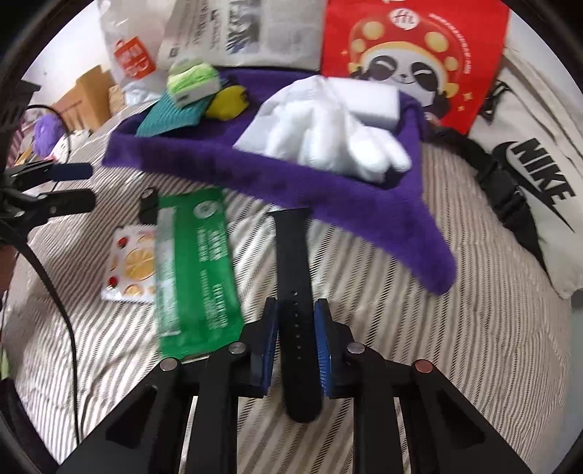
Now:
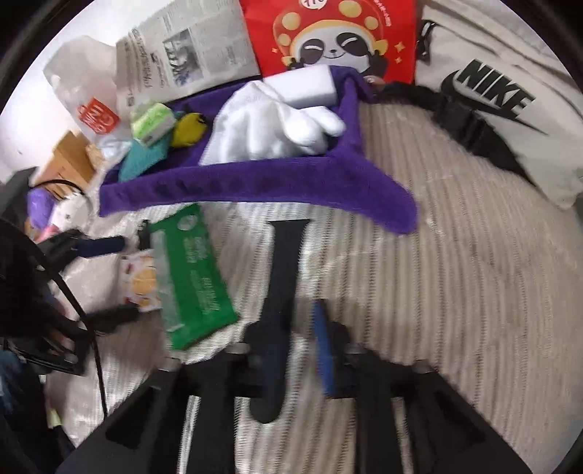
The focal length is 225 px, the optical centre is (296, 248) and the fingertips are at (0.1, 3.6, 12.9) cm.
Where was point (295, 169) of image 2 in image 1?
[351, 193]
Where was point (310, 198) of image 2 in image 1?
[354, 228]
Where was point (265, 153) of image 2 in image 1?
[326, 164]
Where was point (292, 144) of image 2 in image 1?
[350, 162]
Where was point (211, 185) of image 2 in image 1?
[246, 175]
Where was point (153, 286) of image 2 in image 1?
[150, 273]
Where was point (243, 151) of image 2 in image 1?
[294, 150]
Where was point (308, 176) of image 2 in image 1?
[364, 207]
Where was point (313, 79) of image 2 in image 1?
[382, 98]
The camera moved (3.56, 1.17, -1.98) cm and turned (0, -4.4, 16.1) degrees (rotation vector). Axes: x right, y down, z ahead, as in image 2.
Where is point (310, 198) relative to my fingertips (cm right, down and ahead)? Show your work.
Same point in image 1: (354, 228)
Lens distortion: small
With the camera's turn undone = (354, 228) rotated by (0, 4.4, -16.1) degrees = (365, 209)
Parallax in x = 365 - 310 = 55 px
Pixels from centre = 365 - 296 = 69 px
Depth = (focal length * move right - pixels from centre * move ahead) / parallax = (225 * 3.56 - 69 * (-1.98)) / 55 = (801 - (-136.62)) / 55 = 937.62 / 55 = 17.0 cm
Right of the camera = (x - centre x) * depth / focal length = (310 - 296) * 17.0 / 225 = 1.1 cm
Down from the camera = (y - centre y) * depth / focal length = (198 - 248) * 17.0 / 225 = -3.8 cm
From the fingertips = (right, down, depth) - fingertips = (1.1, -3.8, 17.0) - (0.1, 3.6, 12.9) = (1.0, -7.4, 4.1) cm
Between the fingers? no
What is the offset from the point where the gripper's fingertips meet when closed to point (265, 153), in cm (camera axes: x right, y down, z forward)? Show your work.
Same point in image 1: (326, 164)
Lens distortion: small
With the camera's turn undone = (326, 164) rotated by (0, 4.4, -16.1) degrees = (319, 156)
Parallax in x = 319 - 265 = 54 px
Pixels from centre = 319 - 296 = 23 px
Depth = (focal length * move right - pixels from centre * move ahead) / parallax = (225 * 3.56 - 23 * (-1.98)) / 54 = (801 - (-45.54)) / 54 = 846.54 / 54 = 15.7 cm
Right of the camera ~ -2.3 cm
Down from the camera ~ -7.1 cm
From the fingertips = (right, down, depth) - fingertips = (-2.3, -7.1, 15.7) - (0.1, 3.6, 12.9) = (-2.4, -10.7, 2.8) cm
Between the fingers? no
